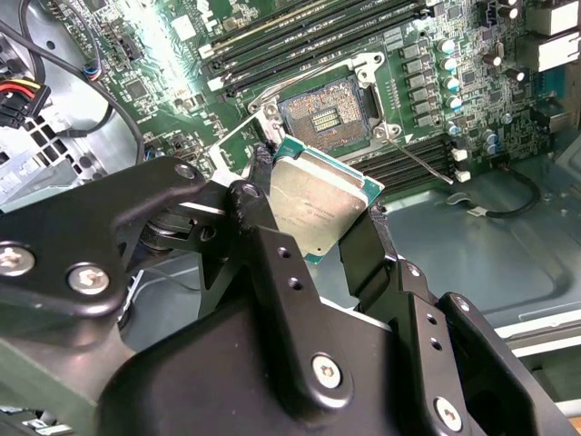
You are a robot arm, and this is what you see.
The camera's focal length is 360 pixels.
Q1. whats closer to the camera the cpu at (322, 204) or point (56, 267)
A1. point (56, 267)

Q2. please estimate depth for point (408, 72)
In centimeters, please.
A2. 25 cm

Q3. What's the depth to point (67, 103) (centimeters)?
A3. 28 cm

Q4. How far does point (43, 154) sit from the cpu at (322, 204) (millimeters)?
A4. 236 mm

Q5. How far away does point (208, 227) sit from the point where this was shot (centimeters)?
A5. 11 cm

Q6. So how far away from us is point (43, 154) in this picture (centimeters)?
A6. 27 cm

